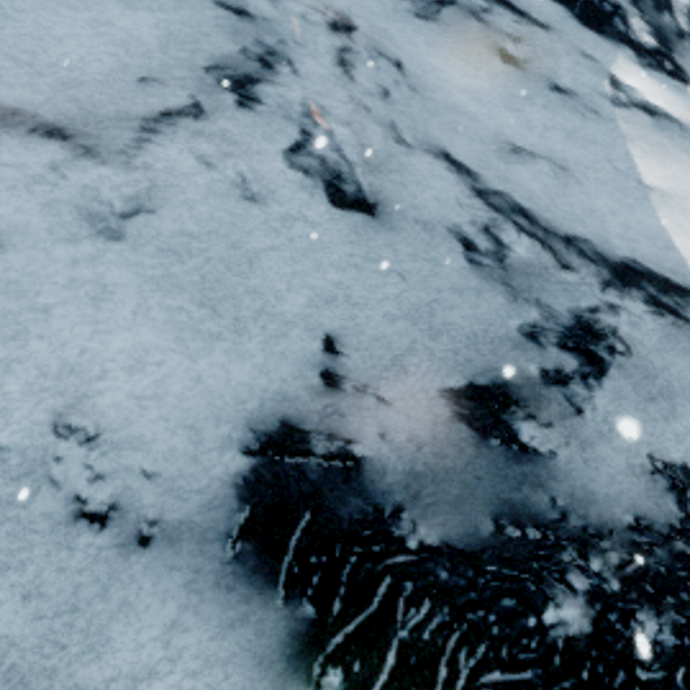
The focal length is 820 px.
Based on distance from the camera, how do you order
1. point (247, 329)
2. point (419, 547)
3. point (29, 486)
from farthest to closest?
point (247, 329) → point (419, 547) → point (29, 486)

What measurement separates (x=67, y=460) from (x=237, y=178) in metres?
2.50

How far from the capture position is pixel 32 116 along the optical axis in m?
5.68

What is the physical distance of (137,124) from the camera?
237 inches

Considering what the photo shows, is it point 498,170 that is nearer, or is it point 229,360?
point 229,360

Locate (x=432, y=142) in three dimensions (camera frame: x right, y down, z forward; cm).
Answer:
(84, -194, 758)

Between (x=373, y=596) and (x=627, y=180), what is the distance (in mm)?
6410

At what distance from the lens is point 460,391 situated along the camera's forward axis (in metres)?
5.18

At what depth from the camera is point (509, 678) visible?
4.07m

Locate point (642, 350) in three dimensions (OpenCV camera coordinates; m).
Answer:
(2.21, 0.03, 5.93)

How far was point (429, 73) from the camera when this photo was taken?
29.7 feet

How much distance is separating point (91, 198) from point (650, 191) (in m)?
6.31

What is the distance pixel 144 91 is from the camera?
6.42m

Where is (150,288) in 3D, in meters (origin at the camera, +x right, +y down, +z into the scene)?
(-1.12, -0.37, 5.03)

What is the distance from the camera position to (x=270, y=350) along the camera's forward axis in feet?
16.5

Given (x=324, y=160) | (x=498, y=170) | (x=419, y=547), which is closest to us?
(x=419, y=547)

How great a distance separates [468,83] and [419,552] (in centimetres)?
655

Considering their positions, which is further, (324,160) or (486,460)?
(324,160)

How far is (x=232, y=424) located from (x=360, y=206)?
7.44 feet

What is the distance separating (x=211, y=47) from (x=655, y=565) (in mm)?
5576

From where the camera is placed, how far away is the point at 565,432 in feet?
16.7

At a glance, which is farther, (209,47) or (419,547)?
(209,47)

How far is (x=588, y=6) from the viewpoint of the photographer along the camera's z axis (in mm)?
11926
